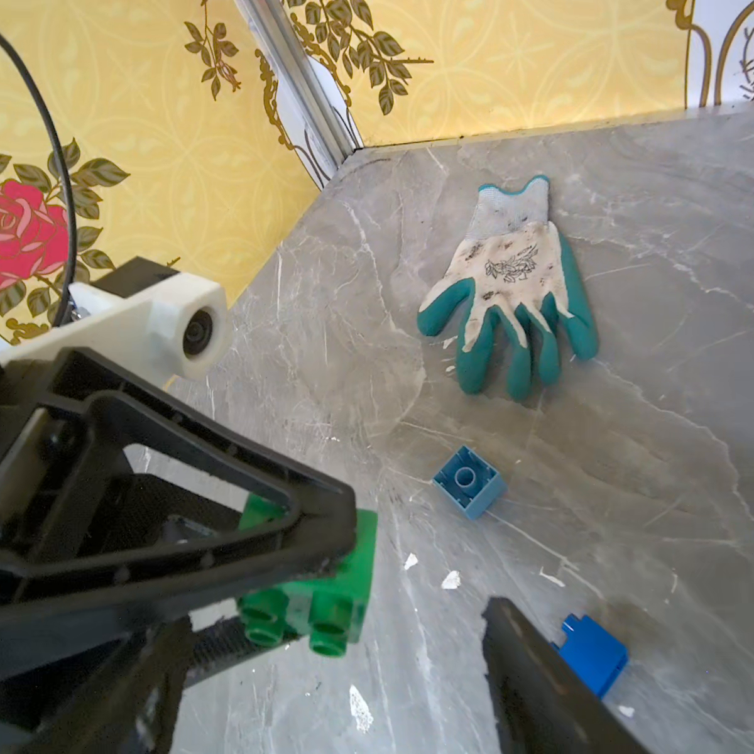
Does the end effector have to travel left to line up with the blue brick at 470,480? Reply YES or NO. NO.
What is the forward (approach-axis) distance from the jaw tips to the blue brick at 470,480 (millimetres)? Number only. 163
